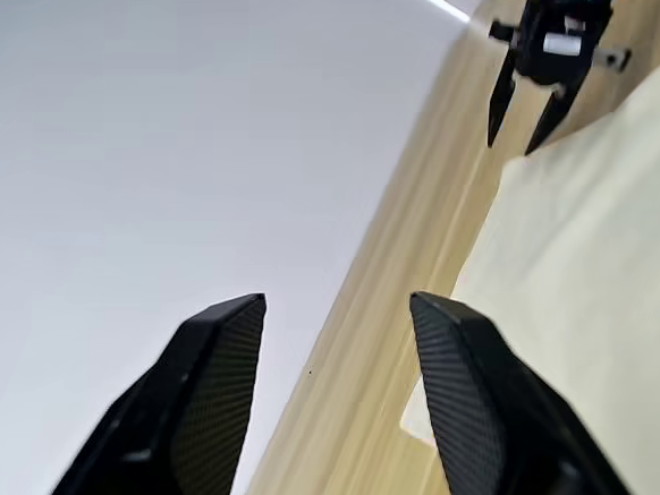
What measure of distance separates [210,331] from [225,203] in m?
0.648

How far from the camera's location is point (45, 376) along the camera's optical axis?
55.5 centimetres

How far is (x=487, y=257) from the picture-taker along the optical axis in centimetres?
36.4

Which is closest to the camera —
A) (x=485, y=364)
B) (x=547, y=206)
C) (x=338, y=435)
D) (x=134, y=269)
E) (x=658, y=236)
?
(x=485, y=364)

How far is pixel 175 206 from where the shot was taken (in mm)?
659

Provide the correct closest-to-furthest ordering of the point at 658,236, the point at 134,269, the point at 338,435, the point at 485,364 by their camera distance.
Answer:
the point at 485,364
the point at 658,236
the point at 338,435
the point at 134,269

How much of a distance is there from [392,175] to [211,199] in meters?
0.402

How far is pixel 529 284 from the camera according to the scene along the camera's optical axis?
0.295 m

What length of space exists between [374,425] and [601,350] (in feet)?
0.844

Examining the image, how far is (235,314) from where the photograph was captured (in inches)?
3.03

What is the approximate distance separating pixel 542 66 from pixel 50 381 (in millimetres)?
780

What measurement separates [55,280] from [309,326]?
17.97 inches

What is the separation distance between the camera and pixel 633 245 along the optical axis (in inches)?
8.96

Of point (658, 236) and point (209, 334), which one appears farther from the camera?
point (658, 236)

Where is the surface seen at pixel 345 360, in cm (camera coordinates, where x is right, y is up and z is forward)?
(2.5, -18.5, 55.1)

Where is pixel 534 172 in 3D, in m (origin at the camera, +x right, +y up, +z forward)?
(0.207, 0.075, 0.353)

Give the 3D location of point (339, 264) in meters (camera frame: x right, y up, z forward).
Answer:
(0.021, -0.037, 0.732)

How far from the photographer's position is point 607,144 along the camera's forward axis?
277 mm

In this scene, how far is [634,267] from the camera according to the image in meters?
0.220

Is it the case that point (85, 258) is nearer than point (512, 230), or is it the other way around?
point (512, 230)

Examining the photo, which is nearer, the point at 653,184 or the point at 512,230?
the point at 653,184

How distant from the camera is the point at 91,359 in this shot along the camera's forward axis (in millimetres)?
578

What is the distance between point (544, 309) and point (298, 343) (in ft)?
1.628
